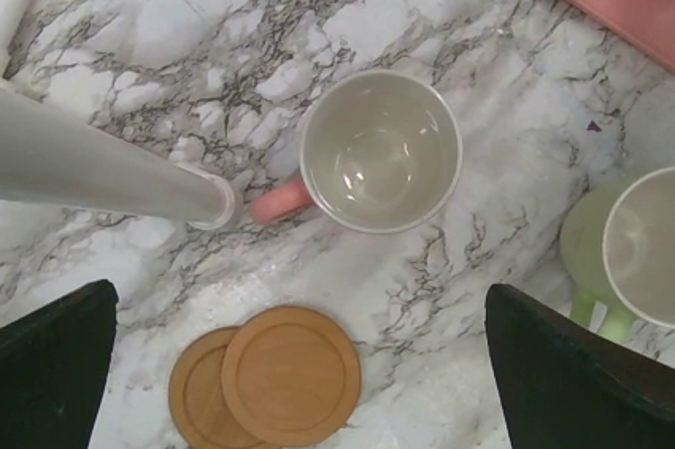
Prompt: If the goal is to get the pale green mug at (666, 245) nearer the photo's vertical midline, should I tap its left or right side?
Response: right

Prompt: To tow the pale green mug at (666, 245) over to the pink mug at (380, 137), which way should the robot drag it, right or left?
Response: left

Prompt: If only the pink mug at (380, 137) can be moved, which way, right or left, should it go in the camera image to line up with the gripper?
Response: left

